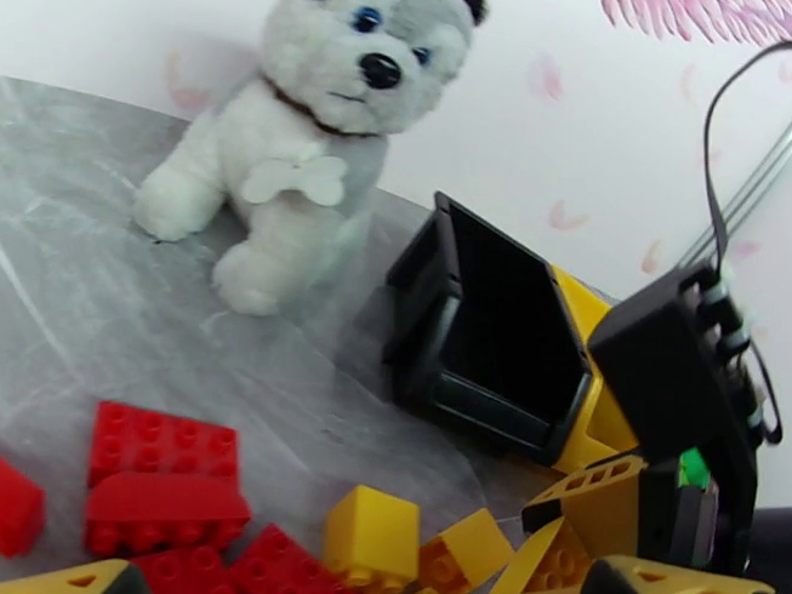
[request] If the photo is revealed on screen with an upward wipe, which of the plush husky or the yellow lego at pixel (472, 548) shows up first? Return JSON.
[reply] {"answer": "the yellow lego"}
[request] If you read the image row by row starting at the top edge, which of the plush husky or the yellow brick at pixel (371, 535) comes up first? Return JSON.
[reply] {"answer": "the plush husky"}
